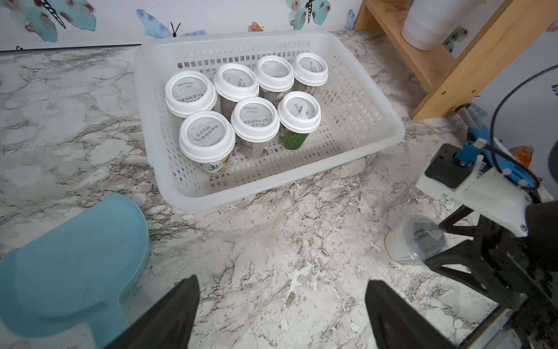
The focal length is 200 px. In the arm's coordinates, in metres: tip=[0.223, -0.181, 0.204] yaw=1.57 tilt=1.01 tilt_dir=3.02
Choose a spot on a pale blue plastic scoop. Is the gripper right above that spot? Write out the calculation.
Pale blue plastic scoop: pixel (69, 260)
Going straight down, the gripper lands at: (255, 295)
Error right in the image ≈ -0.230 m
Error up in the image ≈ 0.035 m
Image right, in the arm's axes = (cos(yaw), sin(yaw)) = (cos(1.57), sin(1.57)) = (0.001, 1.000)
Image up, in the arm's axes = (-sin(yaw), cos(yaw)) = (-1.000, 0.001)
Move = error right × image right + error up × image up = -0.230 × (0.001, 1.000) + 0.035 × (-1.000, 0.001) = (-0.035, -0.230) m
Target = tip + move = (0.223, -0.181) + (-0.035, -0.230) = (0.188, -0.411) m
Length of the move = √((-0.035)² + (-0.230)²) = 0.233 m
Lined up (within 0.02 m)? 0.233 ≥ 0.02, so no
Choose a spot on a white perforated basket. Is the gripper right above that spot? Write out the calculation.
White perforated basket: pixel (267, 166)
Going straight down, the gripper lands at: (255, 295)
Error right in the image ≈ 0.010 m
Error up in the image ≈ 0.189 m
Image right, in the arm's axes = (cos(yaw), sin(yaw)) = (cos(1.57), sin(1.57)) = (0.001, 1.000)
Image up, in the arm's axes = (-sin(yaw), cos(yaw)) = (-1.000, 0.001)
Move = error right × image right + error up × image up = 0.010 × (0.001, 1.000) + 0.189 × (-1.000, 0.001) = (-0.189, 0.010) m
Target = tip + move = (0.223, -0.181) + (-0.189, 0.010) = (0.034, -0.171) m
Length of the move = √((-0.189)² + 0.010²) = 0.189 m
Lined up (within 0.02 m)? 0.189 ≥ 0.02, so no
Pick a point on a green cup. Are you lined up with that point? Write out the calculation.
Green cup: pixel (294, 138)
Going straight down, the gripper lands at: (255, 295)
Error right in the image ≈ 0.047 m
Error up in the image ≈ 0.211 m
Image right, in the arm's axes = (cos(yaw), sin(yaw)) = (cos(1.57), sin(1.57)) = (0.001, 1.000)
Image up, in the arm's axes = (-sin(yaw), cos(yaw)) = (-1.000, 0.001)
Move = error right × image right + error up × image up = 0.047 × (0.001, 1.000) + 0.211 × (-1.000, 0.001) = (-0.211, 0.047) m
Target = tip + move = (0.223, -0.181) + (-0.211, 0.047) = (0.012, -0.134) m
Length of the move = √((-0.211)² + 0.047²) = 0.216 m
Lined up (within 0.02 m)? 0.216 ≥ 0.02, so no
